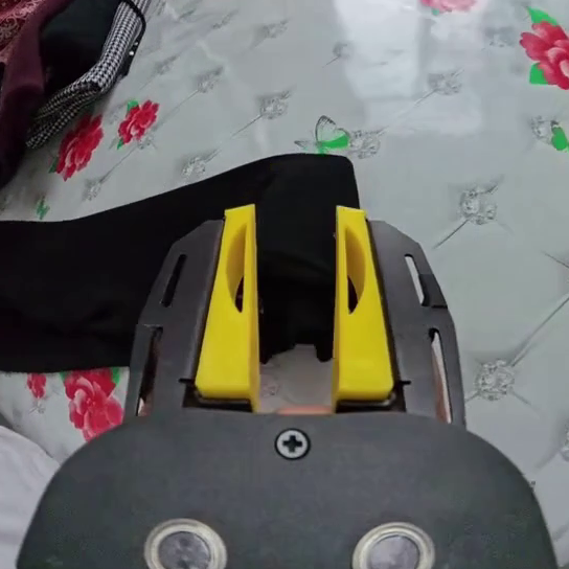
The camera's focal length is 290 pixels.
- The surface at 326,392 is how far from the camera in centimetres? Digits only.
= 26.5
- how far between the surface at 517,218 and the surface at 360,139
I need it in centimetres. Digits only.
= 18.0
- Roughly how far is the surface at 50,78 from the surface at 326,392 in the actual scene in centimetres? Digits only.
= 73.3
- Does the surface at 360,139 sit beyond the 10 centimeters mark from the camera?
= yes
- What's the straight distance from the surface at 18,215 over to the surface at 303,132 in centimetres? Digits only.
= 68.6
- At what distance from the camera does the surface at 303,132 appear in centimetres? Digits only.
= 29.8
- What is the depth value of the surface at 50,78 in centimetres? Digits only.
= 38.4
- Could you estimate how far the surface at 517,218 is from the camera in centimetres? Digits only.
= 22.2
